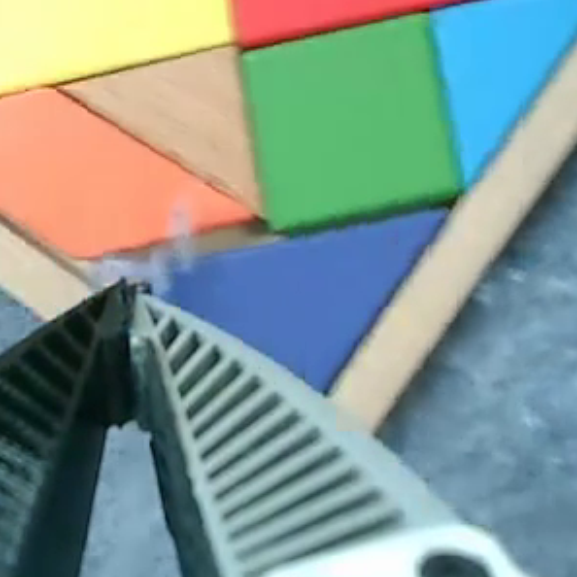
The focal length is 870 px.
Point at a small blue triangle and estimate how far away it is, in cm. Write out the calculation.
Location: (502, 45)
Edges: (444, 10), (544, 81)
Apparent size = √((544 - 444)² + (81 - 10)²) = 123 px
Physical size ≈ 2.2 cm
Distance from the camera = focal length · physical size / apparent size = 870 · 2.2 / 123 = 15.6 cm
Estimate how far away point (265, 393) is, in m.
0.101
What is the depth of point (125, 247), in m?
0.167
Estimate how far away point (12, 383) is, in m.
0.105
